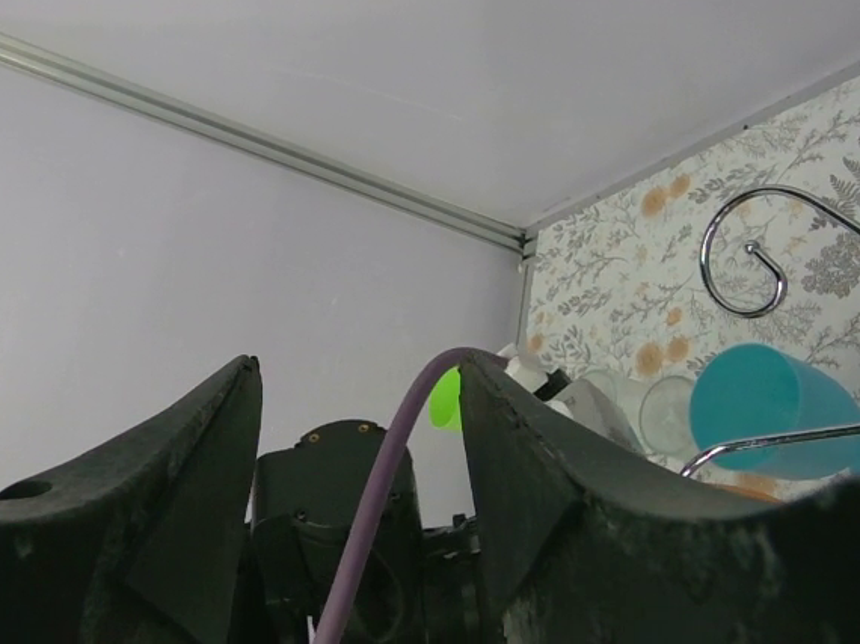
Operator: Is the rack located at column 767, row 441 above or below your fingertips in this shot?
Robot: below
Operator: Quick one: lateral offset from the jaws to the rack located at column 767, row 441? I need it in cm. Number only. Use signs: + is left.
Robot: -25.1
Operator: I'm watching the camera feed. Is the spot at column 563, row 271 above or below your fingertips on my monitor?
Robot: above
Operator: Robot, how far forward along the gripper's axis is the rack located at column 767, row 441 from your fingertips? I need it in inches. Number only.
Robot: 4.0
